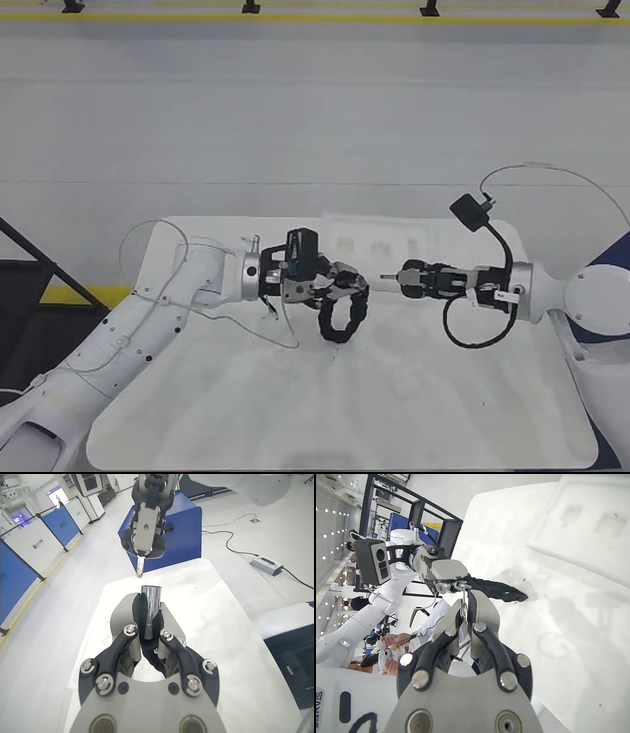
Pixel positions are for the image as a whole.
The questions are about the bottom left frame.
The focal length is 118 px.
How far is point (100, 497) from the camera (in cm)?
568.4
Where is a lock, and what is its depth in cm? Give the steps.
Pixel: (150, 601)
Edges: (151, 585), (151, 638)
Apparent span = 638 − 585 = 53 px
Actual span ≈ 5.0 cm
Distance from the camera = focal length × actual span ÷ apparent span = 118 × 5.0 ÷ 53 = 11.1 cm
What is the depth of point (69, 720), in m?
0.311
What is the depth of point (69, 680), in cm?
34.8
